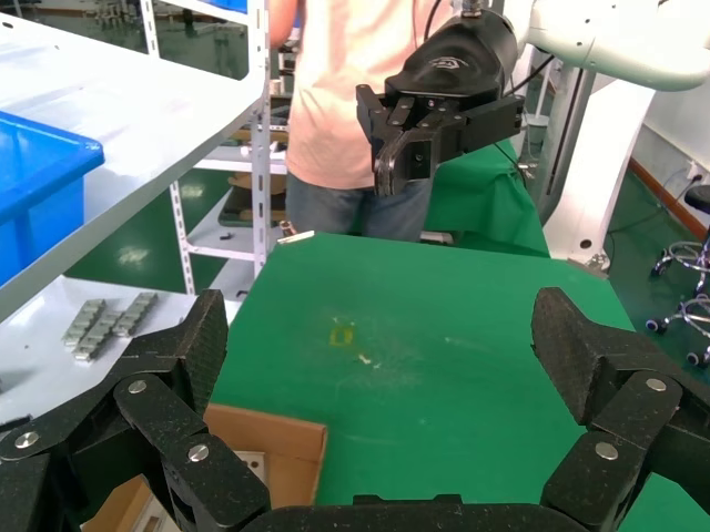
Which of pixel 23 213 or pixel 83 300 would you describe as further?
pixel 83 300

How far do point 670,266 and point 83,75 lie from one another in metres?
2.853

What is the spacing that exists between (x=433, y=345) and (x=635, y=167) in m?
3.647

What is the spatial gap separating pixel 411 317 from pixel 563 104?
60.92 inches

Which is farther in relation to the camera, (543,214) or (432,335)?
(543,214)

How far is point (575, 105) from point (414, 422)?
1.542 m

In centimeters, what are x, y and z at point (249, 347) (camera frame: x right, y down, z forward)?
(-14.6, 11.3, 66.2)

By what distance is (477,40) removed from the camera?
34.8 centimetres

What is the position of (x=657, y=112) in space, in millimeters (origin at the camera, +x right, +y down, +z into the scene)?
(2135, -1086, 3441)

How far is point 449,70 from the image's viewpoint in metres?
0.333

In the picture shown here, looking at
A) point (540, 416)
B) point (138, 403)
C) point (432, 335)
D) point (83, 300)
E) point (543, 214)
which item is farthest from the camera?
point (543, 214)

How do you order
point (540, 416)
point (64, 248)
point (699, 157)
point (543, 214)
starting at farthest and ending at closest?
point (699, 157)
point (543, 214)
point (540, 416)
point (64, 248)

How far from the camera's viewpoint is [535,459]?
1.766ft

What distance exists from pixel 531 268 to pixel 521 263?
2.4 centimetres

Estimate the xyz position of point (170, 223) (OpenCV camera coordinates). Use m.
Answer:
(-0.968, -0.223, 2.510)

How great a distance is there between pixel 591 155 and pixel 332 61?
124.4cm

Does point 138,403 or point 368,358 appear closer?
point 138,403

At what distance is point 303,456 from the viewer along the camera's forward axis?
0.511 m

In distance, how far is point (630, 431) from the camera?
0.092 metres

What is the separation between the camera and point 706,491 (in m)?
0.100

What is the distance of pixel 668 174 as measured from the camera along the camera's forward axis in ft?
10.579

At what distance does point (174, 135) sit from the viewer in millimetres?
550

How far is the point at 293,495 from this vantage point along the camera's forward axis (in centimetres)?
47.8
